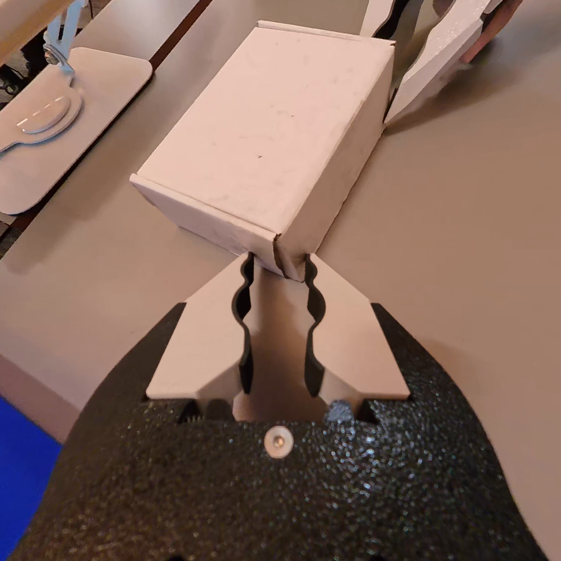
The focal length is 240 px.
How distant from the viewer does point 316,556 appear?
37 millimetres

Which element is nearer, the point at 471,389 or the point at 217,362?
the point at 217,362

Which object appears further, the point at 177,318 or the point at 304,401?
the point at 304,401

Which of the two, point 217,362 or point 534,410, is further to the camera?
point 534,410

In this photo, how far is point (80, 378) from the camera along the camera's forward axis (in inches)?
6.43

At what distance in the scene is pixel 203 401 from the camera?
0.06 m

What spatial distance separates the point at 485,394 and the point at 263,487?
0.14 m

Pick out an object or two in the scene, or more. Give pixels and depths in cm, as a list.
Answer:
- pale grey tray (100,100): 26.3 cm
- grey-brown table (455,242): 15.4 cm
- closed white mailer box (267,127): 14.0 cm

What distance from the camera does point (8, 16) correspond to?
0.476ft

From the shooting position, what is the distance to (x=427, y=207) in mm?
165

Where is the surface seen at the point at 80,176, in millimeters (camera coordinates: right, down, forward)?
(-198, -103, 233)

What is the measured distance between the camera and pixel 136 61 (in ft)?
0.91

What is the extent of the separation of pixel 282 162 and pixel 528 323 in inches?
6.46

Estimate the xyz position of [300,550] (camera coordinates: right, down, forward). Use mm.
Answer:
(3, 43, 37)

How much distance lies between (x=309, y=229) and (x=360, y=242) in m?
0.05

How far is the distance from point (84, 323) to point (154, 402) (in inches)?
6.44

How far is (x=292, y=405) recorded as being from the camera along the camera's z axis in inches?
5.41

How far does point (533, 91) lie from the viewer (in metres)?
0.18
